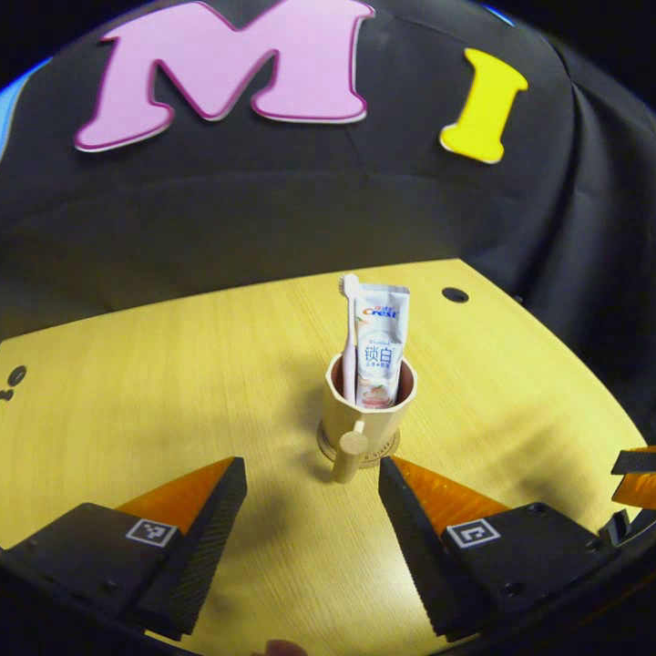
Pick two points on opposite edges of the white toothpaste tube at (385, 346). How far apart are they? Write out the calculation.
Actual span ≈ 3.7 cm
Edges: (357, 345), (403, 348)
Span in pixels = √((403 − 357)² + (348 − 345)²) = 46 px
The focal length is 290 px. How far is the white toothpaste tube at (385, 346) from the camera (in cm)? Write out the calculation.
Depth = focal length × actual span / span in pixels = 290 × 3.7 / 46 = 23.3 cm
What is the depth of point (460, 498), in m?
0.09
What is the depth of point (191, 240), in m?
0.37
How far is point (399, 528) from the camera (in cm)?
9.2
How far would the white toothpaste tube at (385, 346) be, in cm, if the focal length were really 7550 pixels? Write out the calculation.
Depth = focal length × actual span / span in pixels = 7550 × 3.7 / 46 = 607.3 cm
